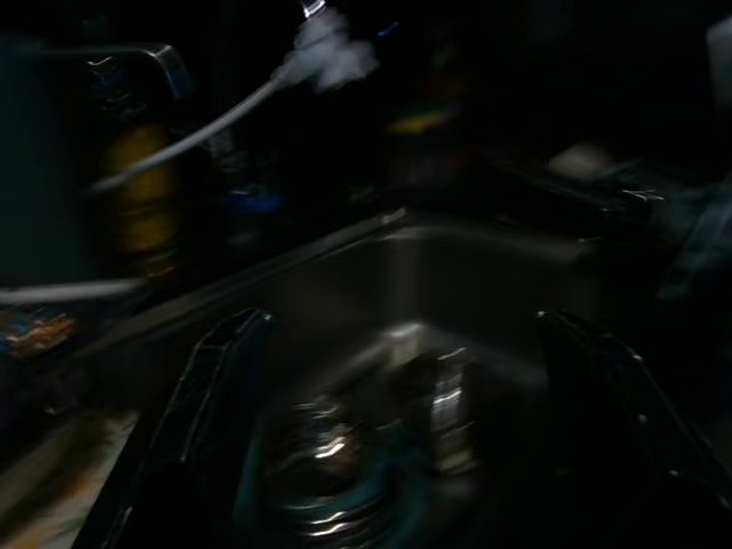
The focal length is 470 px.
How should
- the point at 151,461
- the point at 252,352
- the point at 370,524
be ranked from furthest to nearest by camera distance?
the point at 370,524
the point at 252,352
the point at 151,461

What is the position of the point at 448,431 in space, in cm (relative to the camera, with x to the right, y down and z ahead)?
(9.0, 18.4, 53.4)

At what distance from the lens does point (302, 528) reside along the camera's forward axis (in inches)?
17.49

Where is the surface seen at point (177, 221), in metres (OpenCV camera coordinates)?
(-0.232, -0.062, 0.550)

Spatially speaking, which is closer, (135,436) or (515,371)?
(135,436)

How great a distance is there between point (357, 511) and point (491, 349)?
1.029 feet

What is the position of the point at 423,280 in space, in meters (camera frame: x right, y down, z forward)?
(0.079, 0.012, 0.703)

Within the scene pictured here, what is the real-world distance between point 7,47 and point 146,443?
1.316 ft

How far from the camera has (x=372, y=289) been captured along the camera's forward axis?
0.674 meters

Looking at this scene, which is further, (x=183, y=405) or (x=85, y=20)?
(x=85, y=20)

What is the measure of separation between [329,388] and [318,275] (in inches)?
6.02

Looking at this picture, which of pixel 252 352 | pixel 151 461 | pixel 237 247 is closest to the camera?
pixel 151 461

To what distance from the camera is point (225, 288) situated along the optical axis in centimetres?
50.6

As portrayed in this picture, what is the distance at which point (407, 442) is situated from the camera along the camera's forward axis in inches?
20.65

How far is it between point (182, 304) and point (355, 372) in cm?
26.5

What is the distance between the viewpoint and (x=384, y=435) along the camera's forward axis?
53.3 cm

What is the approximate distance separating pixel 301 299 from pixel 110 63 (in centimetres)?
31.9

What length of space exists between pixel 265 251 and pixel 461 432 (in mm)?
324

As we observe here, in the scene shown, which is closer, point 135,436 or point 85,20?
point 135,436

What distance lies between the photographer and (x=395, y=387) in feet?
2.005

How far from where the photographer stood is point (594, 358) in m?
0.082

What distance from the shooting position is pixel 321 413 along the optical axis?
0.561 metres

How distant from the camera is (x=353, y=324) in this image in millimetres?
660
